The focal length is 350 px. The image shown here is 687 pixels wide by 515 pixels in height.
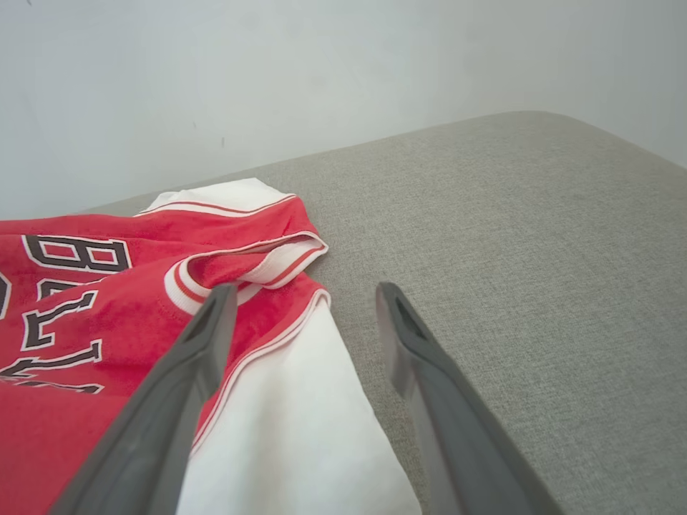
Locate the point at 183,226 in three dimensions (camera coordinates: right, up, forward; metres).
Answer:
(-0.115, 0.022, 0.244)

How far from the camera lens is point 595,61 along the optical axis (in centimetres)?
53.1

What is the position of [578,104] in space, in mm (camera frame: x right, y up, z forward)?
(369, 242, 566)

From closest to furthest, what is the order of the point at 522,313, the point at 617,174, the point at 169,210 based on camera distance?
the point at 522,313, the point at 169,210, the point at 617,174

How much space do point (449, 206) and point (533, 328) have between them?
0.114 metres

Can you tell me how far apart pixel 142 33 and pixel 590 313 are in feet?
1.851

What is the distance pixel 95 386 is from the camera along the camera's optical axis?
6.63 inches

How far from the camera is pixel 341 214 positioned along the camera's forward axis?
0.274m

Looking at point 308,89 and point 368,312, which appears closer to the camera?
point 368,312

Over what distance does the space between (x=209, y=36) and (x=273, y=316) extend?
17.37 inches

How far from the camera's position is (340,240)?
0.812ft

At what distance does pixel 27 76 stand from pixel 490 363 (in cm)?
64.7

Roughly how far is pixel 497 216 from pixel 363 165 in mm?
145

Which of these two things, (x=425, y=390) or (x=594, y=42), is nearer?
(x=425, y=390)

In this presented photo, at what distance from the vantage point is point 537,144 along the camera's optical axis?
0.336m

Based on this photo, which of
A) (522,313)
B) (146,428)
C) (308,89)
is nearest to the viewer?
(146,428)

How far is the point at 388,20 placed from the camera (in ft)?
1.534

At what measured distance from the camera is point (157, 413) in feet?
0.206

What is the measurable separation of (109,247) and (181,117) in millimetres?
347

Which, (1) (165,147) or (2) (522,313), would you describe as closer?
(2) (522,313)

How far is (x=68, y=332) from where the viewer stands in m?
0.186

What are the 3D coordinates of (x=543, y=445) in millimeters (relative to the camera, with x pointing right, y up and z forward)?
(78, -74, 141)

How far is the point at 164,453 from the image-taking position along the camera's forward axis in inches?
2.32
